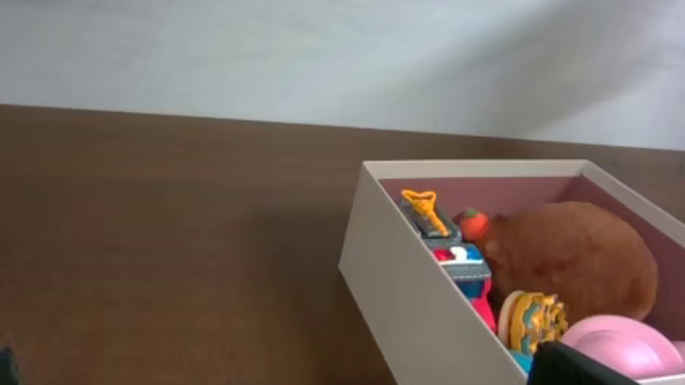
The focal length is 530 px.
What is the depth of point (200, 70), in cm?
59.4
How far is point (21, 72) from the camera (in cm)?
57.2
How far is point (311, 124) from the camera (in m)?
0.639
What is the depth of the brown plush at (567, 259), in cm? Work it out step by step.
Actual size ~ 7.9 cm
Endpoints: (565, 202), (571, 322)
Apparent size = sqrt((571 - 565)**2 + (322 - 202)**2) = 120 px
Depth = focal length * actual size / apparent size = 530 * 7.9 / 120 = 34.9 cm
